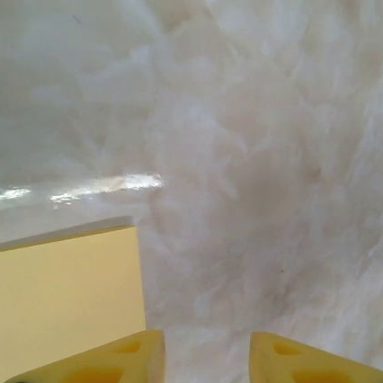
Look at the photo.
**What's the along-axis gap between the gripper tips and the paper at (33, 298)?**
3.9 cm

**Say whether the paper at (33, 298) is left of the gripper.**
yes

